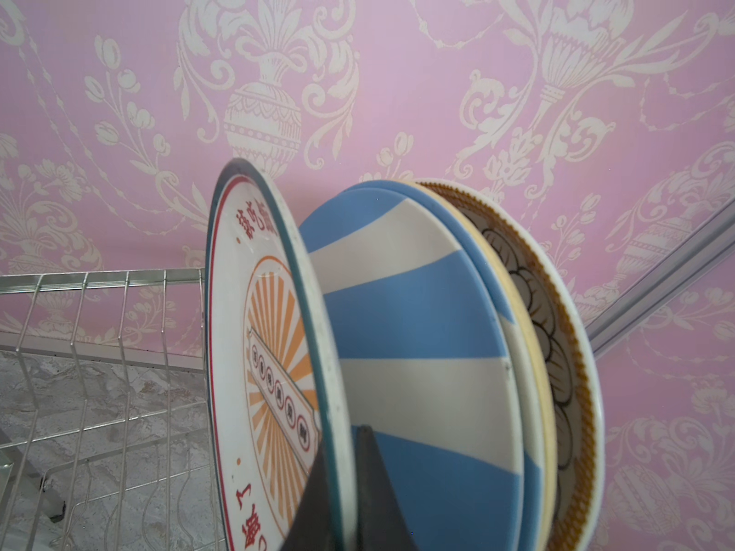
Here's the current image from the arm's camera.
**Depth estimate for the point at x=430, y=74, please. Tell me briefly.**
31cm, roughly.

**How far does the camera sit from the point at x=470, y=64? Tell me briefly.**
Roughly 31cm.

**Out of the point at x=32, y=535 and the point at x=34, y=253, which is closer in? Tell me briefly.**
Going with the point at x=32, y=535.

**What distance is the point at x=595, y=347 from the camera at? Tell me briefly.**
About 59cm.

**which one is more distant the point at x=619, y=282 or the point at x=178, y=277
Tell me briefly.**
It would be the point at x=619, y=282.

